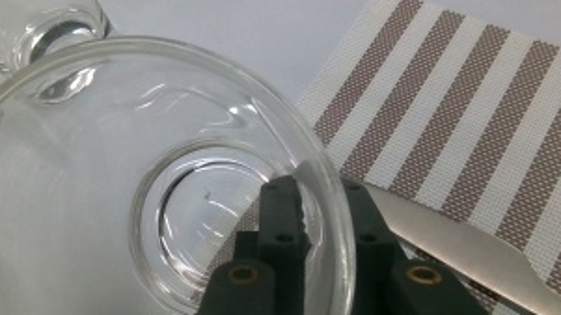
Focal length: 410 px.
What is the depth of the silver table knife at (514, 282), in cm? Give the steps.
Actual span ≈ 1.8 cm
Endpoints: (505, 299), (528, 259)
Span in the image = √((528 - 505)² + (299 - 259)²) = 46 px
Distance = focal length × actual span / span in the image = 410 × 1.8 / 46 = 16.0 cm
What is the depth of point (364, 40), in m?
0.210
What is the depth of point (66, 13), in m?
0.216
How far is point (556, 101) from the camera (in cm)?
17.8
